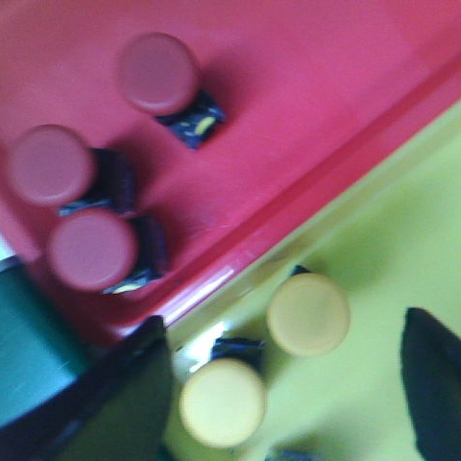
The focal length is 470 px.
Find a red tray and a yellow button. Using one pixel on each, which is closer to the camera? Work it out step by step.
Red tray: pixel (323, 85), depth ≈ 29.7 cm
Yellow button: pixel (308, 312), depth ≈ 21.7 cm
Compare the depths: 21.7 < 29.7
Closer to the camera: yellow button
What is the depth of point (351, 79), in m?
0.297
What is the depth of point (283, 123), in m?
0.296
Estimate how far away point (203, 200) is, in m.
0.293
